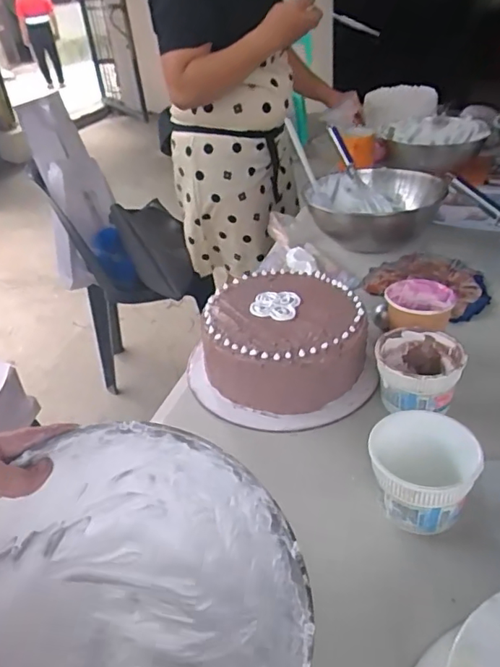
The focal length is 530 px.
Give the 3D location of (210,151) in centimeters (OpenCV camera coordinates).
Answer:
(-9.6, -44.2, 129.3)

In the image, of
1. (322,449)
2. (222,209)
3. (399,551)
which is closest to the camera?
(399,551)

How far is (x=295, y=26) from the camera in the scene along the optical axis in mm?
984

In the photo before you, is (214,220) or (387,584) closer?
(387,584)

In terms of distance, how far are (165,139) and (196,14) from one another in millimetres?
307

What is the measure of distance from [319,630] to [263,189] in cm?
111.8

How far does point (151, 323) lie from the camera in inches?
83.42

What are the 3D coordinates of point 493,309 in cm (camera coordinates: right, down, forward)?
(33.6, -3.2, 73.4)

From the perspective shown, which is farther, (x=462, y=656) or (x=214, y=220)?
(x=214, y=220)

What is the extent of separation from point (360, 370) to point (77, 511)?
1.186 feet

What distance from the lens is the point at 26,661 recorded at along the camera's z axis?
0.335 metres

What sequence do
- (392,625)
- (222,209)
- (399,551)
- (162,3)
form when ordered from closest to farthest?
(392,625) < (399,551) < (162,3) < (222,209)

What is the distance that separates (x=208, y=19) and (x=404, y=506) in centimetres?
114.7

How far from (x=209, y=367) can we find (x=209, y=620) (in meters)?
0.285

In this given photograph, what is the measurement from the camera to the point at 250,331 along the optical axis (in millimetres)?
614

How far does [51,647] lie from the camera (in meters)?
0.345

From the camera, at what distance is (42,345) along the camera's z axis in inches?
78.78

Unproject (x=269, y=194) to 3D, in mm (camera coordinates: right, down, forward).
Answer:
(50, -359, 1380)

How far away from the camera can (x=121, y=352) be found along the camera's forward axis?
1920 millimetres

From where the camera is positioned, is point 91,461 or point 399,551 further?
point 399,551

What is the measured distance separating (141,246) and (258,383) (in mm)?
1044

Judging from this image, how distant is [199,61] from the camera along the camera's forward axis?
1086 mm

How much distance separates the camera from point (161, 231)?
160.5 centimetres
